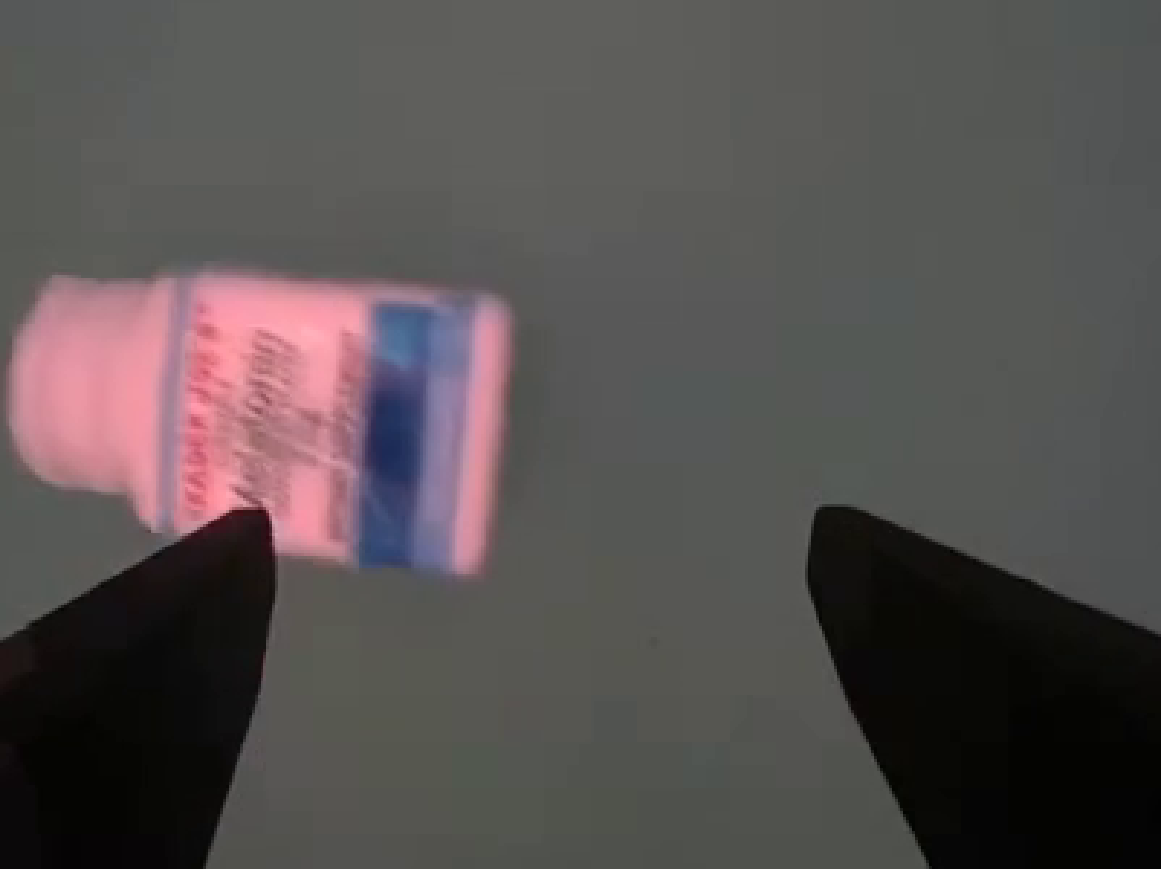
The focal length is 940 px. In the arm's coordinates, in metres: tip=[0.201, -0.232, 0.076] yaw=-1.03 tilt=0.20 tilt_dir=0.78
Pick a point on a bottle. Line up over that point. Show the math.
Bottle: at (282, 412)
Spot straight below the gripper: (531, 426)
Offset right in the image ≈ -0.041 m
Offset up in the image ≈ 0.009 m
Image right, in the arm's axes = (cos(yaw), sin(yaw)) = (cos(-1.03), sin(-1.03)) = (0.515, -0.857)
Image up, in the arm's axes = (-sin(yaw), cos(yaw)) = (0.857, 0.515)
Move = offset right × image right + offset up × image up = -0.041 × (0.515, -0.857) + 0.009 × (0.857, 0.515) = (-0.013, 0.040) m
New position = tip + move = (0.201, -0.232) + (-0.013, 0.040) = (0.188, -0.192) m
Length of the move = √((-0.013)² + 0.040²) = 0.042 m
Lined up already (within 0.02 m)? 0.042 ≥ 0.02, so no
